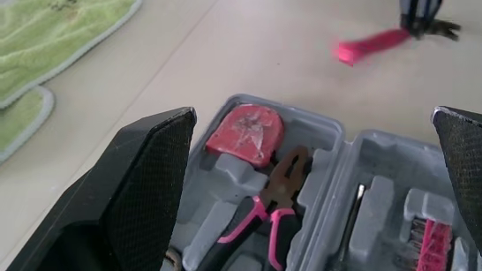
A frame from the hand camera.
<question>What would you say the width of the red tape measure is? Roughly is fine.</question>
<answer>58 mm</answer>
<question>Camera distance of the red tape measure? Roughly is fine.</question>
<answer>309 mm</answer>
